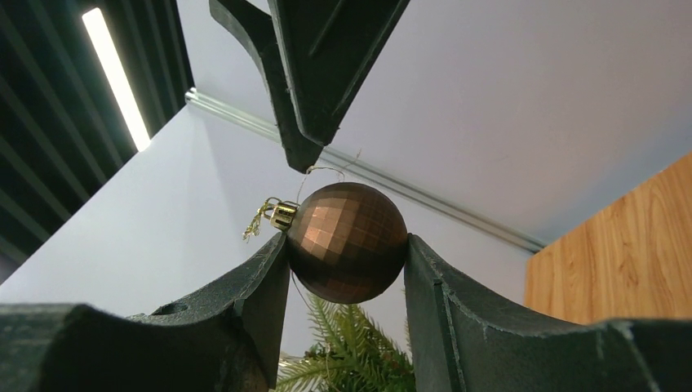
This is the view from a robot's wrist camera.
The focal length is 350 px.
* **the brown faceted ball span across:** 4.3 cm
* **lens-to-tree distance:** 24.7 cm
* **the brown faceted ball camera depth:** 12.0 cm
